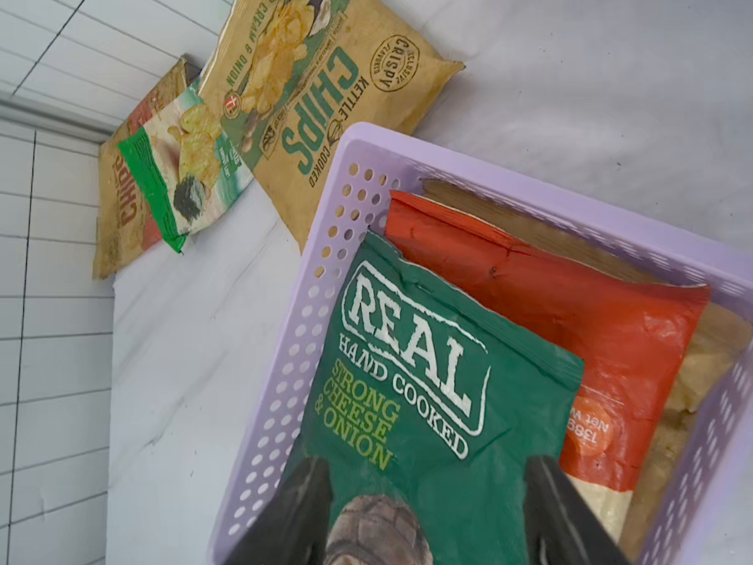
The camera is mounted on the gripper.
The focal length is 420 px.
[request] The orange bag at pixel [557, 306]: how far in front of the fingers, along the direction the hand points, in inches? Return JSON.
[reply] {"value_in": 4.6}
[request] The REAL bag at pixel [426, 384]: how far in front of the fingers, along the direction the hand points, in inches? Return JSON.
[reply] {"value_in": 4.6}
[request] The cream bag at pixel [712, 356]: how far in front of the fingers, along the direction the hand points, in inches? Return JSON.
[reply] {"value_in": 3.7}
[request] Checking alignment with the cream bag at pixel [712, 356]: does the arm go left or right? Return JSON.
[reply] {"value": "right"}
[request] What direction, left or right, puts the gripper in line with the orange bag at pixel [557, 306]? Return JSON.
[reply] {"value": "right"}
